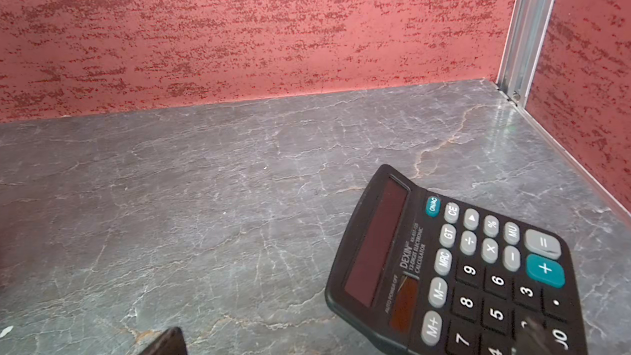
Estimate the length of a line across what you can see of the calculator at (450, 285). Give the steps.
True size ≈ 14.6 cm
Edges: (341, 241), (586, 340)
Size in pixels = √((586 − 341)² + (340 − 241)²) = 264 px
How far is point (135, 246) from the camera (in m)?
0.268
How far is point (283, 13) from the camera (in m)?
0.418
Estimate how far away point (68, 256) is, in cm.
26.2
